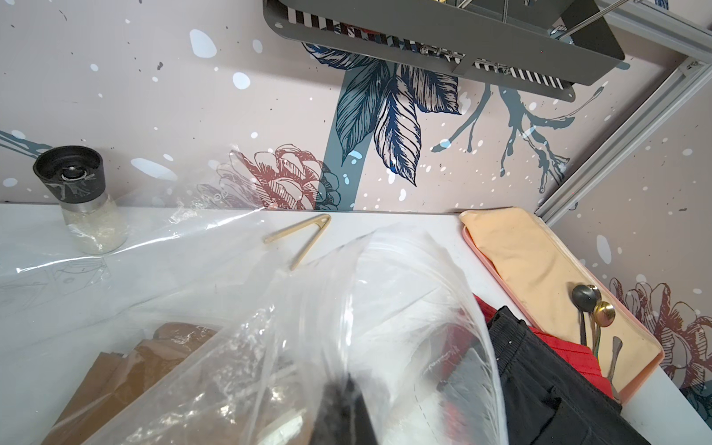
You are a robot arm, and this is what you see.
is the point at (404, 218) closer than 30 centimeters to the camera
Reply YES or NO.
NO
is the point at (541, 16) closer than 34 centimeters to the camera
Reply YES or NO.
NO
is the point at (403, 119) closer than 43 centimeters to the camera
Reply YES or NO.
NO
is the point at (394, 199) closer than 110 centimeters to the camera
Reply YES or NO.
YES
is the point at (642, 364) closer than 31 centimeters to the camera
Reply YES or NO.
NO
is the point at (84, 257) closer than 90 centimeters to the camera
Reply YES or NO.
YES
